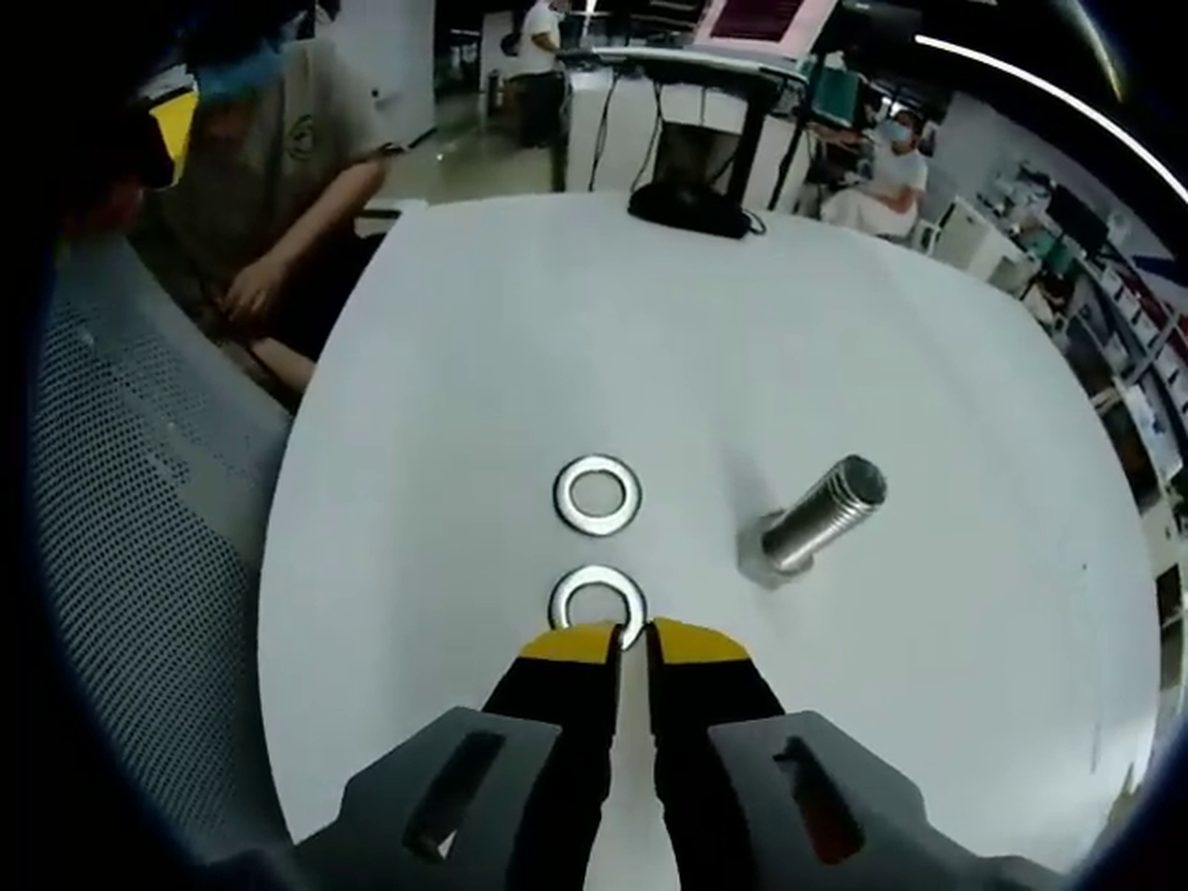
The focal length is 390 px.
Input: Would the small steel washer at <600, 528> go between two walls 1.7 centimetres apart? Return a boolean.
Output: False
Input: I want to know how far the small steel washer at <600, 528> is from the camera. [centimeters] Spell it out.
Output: Fifteen centimetres.
